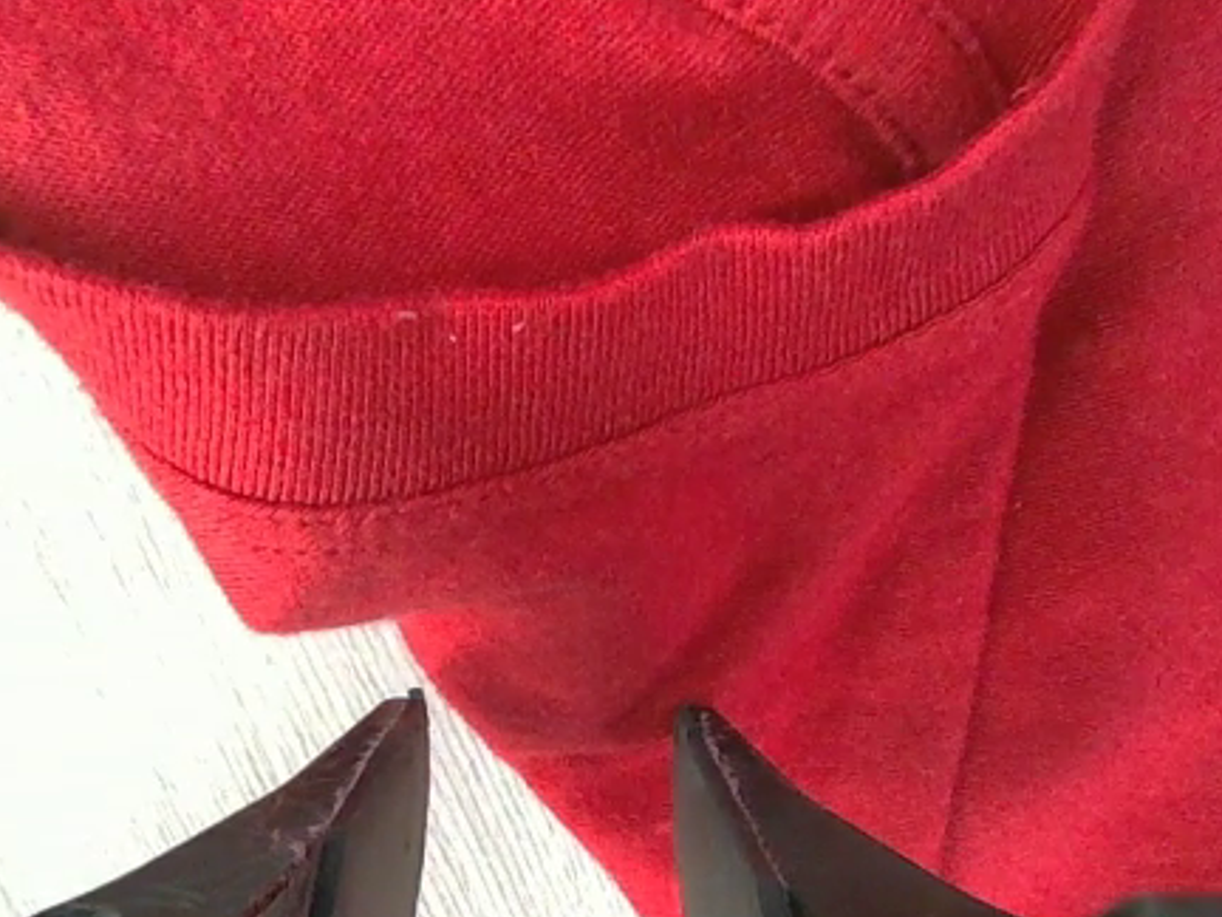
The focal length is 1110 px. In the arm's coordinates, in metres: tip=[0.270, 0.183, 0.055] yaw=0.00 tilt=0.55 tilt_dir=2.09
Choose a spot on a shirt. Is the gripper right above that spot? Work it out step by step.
Shirt: pixel (589, 386)
Going straight down, the gripper lands at: (543, 729)
Gap right in the picture ≈ 0.015 m
Gap up in the picture ≈ 0.055 m
Picture right, in the arm's axes = (cos(yaw), sin(yaw)) = (cos(0.00), sin(0.00)) = (1.000, 0.000)
Picture up, in the arm's axes = (-sin(yaw), cos(yaw)) = (0.000, 1.000)
Move = gap right × picture right + gap up × picture up = 0.015 × (1.000, 0.000) + 0.055 × (0.000, 1.000) = (0.015, 0.055) m
Goal = tip + move = (0.270, 0.183) + (0.015, 0.055) = (0.285, 0.238) m
Distance to move = √(0.015² + 0.055²) = 0.057 m
Lined up (within 0.02 m)? 0.057 ≥ 0.02, so no
